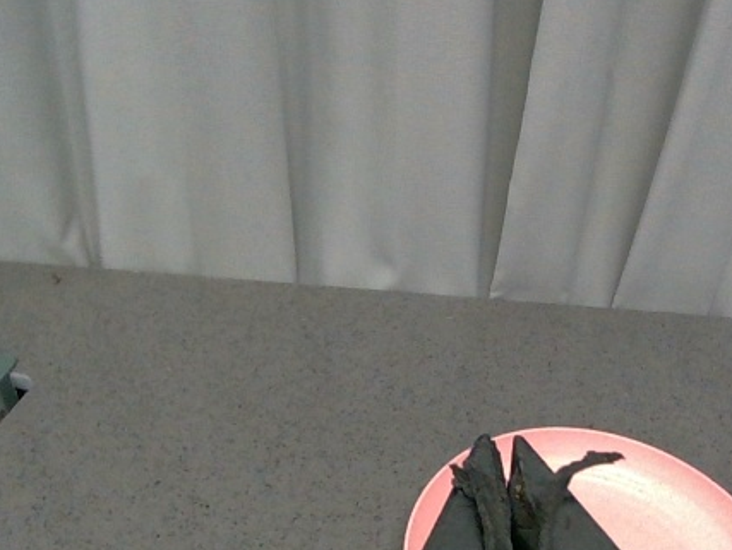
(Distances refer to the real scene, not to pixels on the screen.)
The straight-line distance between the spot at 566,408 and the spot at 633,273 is 188 millimeters.
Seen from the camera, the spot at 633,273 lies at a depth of 660 millimeters.
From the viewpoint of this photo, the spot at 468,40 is 581 millimeters away.
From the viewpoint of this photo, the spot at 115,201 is 715 millimeters away.
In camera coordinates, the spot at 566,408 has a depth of 545 millimeters.
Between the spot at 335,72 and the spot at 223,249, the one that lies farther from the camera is the spot at 223,249.
